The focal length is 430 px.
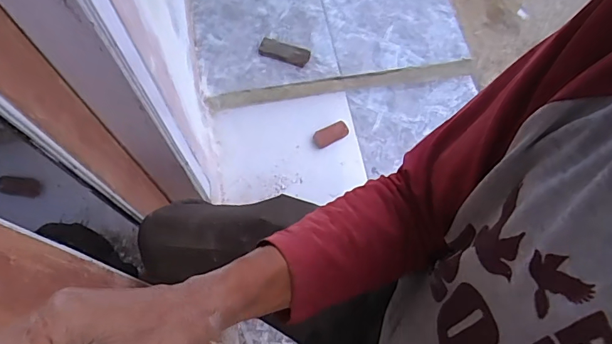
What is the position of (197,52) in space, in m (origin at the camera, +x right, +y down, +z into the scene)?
(-0.312, -0.344, 1.251)

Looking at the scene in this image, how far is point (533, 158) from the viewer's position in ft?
0.880

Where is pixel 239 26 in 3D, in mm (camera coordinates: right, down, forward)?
(-202, -442, 1316)

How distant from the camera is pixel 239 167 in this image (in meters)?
1.197

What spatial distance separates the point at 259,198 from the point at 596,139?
0.992m

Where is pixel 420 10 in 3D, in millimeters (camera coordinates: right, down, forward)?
(360, -507, 1365)

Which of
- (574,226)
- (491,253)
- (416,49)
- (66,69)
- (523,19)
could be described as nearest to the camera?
(574,226)

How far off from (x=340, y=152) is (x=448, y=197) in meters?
0.858

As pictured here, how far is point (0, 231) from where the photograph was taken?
34.8 cm

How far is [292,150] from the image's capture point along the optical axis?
4.007 ft

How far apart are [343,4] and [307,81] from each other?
30.0 centimetres

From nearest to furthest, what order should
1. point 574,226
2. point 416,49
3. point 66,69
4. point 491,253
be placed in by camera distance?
1. point 574,226
2. point 491,253
3. point 66,69
4. point 416,49

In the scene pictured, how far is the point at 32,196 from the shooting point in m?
1.184

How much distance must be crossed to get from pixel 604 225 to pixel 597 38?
10.5cm

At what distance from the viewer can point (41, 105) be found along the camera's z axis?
44.7 cm

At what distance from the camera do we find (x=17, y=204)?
116.4 cm

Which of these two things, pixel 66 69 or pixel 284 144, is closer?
pixel 66 69

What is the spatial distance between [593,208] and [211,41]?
121.1 cm

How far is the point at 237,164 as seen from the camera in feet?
3.937

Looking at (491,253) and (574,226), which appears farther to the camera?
(491,253)

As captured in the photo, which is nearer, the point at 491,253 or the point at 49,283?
the point at 491,253

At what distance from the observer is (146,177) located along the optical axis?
770 millimetres

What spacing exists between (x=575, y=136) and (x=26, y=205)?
1306mm
